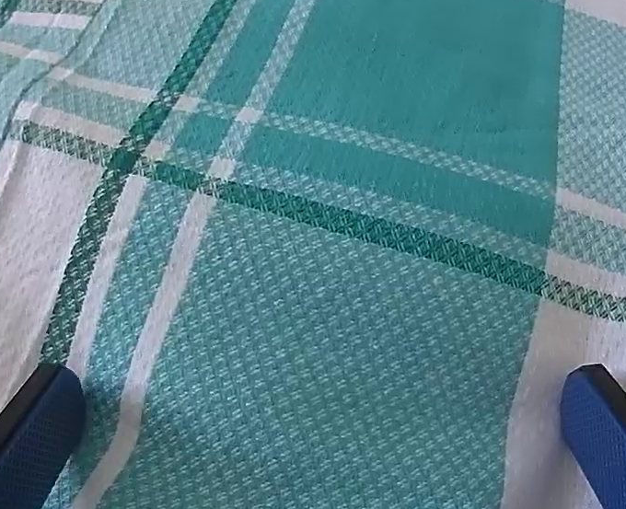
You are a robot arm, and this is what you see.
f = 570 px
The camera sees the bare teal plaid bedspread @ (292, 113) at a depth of 13cm.
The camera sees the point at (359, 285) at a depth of 11cm.
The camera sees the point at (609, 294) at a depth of 10cm.
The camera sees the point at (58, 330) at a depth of 11cm.
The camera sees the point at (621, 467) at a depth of 7cm.
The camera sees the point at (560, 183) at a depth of 12cm.
